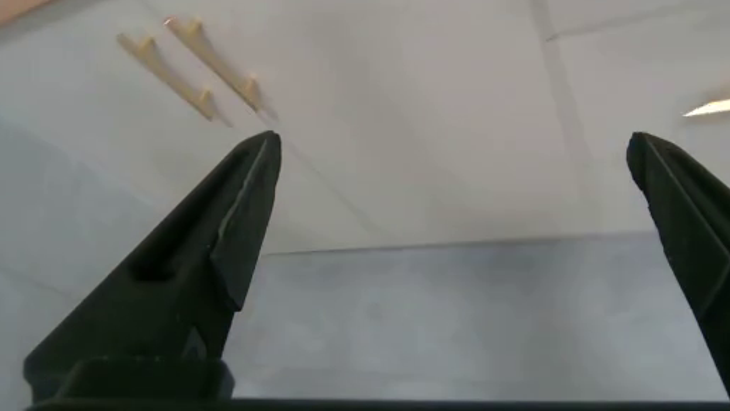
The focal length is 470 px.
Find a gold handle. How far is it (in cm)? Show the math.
Position in the image: (143, 50)
Opposite edges: (138, 44), (213, 111)
Span in the image = sqrt((213 - 138)**2 + (111 - 44)**2) = 101 px
Real span ~ 12.1 cm
Distance = focal length * real span / span in the image = 470 * 12.1 / 101 = 56.3 cm
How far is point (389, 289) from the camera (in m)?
1.045
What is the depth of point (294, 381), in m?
1.017
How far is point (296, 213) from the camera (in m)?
0.882
